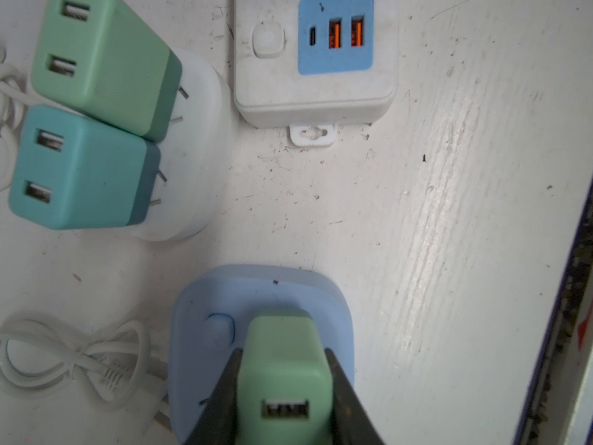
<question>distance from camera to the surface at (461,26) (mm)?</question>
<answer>137 millimeters</answer>
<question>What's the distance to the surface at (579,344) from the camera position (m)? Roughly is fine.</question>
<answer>0.14 meters</answer>
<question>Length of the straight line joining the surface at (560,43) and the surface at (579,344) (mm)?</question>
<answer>147 millimeters</answer>
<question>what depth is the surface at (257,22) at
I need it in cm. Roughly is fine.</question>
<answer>12 centimeters</answer>
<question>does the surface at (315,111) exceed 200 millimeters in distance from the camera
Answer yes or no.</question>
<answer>No</answer>
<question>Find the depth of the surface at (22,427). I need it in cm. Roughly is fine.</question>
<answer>18 centimeters</answer>
